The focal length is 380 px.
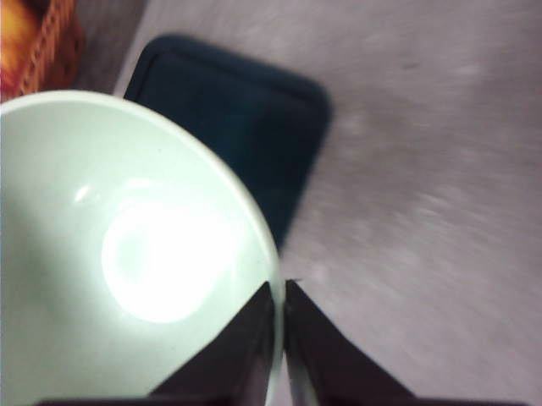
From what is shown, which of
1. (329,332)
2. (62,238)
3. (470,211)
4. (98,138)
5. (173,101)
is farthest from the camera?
(173,101)

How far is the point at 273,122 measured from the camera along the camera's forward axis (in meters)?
0.291

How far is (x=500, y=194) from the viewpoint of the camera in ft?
0.876

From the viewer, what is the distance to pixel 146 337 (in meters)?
0.164

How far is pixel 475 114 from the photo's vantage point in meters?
0.272

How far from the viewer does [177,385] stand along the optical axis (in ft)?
0.230

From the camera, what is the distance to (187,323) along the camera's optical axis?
0.163m

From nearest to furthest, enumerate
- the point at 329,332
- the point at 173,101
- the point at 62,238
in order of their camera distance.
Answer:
the point at 329,332, the point at 62,238, the point at 173,101

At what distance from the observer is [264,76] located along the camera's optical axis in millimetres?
291

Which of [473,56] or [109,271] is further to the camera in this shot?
[473,56]

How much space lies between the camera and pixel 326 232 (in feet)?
0.934

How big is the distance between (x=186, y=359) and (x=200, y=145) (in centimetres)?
9.3

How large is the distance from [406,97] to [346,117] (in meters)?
0.045

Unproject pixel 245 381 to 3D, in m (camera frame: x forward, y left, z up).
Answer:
(0.071, 0.006, -0.033)

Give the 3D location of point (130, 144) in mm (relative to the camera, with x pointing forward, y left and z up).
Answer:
(140, 54, 21)

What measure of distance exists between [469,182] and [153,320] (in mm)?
225

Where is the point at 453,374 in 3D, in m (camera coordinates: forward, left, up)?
(0.265, -0.121, -0.119)

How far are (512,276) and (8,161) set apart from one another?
29.2 cm

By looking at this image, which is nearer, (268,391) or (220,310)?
(268,391)

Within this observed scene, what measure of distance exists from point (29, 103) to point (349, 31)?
0.238 meters

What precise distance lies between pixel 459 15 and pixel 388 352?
24.8 centimetres

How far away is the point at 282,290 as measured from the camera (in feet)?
0.373

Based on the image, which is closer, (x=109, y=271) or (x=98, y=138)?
(x=98, y=138)
